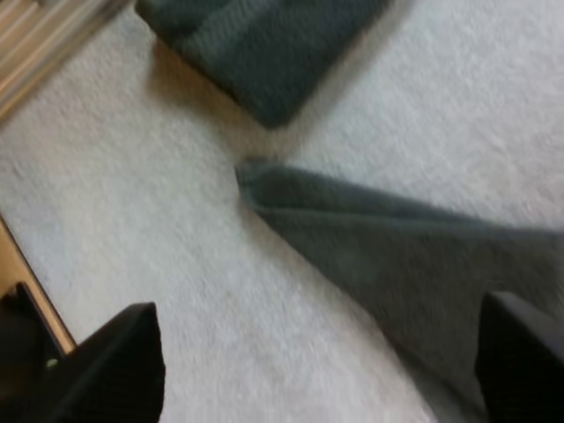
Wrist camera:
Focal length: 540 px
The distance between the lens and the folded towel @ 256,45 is 35.8 cm.
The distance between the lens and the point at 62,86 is 43.6 cm.
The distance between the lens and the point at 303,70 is 35.3 cm.
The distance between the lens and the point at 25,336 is 38.3 cm.
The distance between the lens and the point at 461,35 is 33.7 cm.
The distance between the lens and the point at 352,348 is 32.2 cm.
